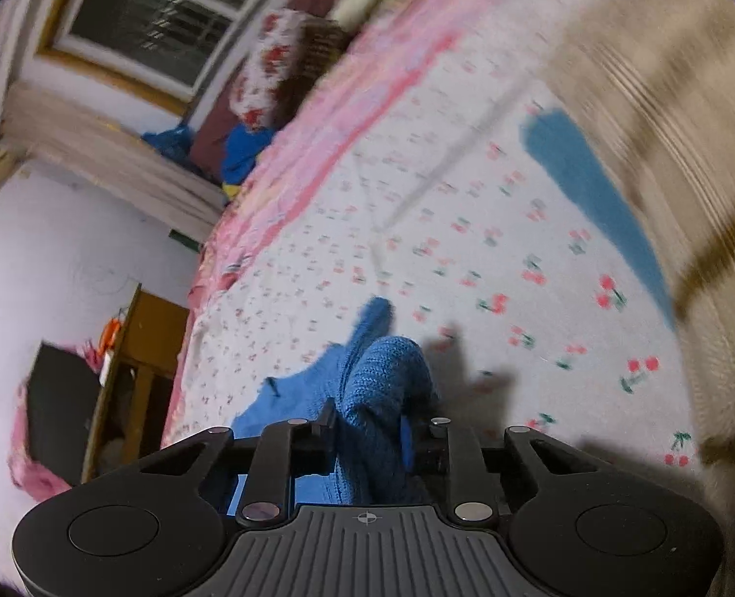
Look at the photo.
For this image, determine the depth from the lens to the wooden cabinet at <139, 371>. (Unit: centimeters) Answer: 126.3cm, roughly.
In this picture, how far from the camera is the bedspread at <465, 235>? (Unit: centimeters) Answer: Somewhere near 23.7cm.
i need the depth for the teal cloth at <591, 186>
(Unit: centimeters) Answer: Looks like 12.6cm.
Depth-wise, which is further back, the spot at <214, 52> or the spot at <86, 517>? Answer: Looks like the spot at <214, 52>.
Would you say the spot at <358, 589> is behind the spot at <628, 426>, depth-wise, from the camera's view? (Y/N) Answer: N
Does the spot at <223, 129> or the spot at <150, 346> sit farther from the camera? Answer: The spot at <223, 129> lies farther out.
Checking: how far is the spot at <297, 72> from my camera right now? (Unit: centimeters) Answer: Depth: 133.4cm.
